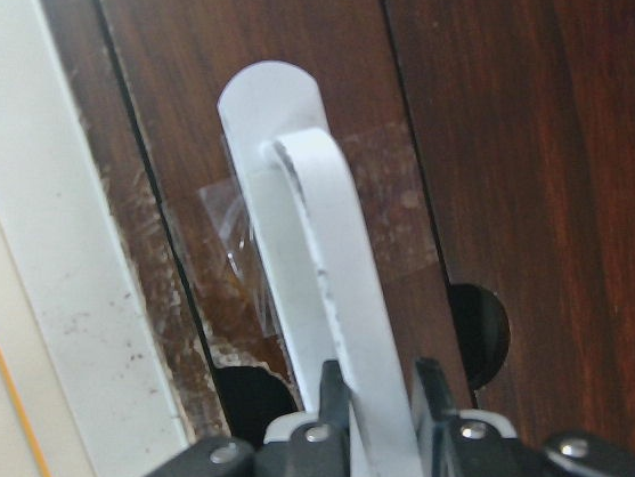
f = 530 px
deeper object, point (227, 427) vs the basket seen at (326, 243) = not found
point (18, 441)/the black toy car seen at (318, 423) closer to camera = can't see any black toy car
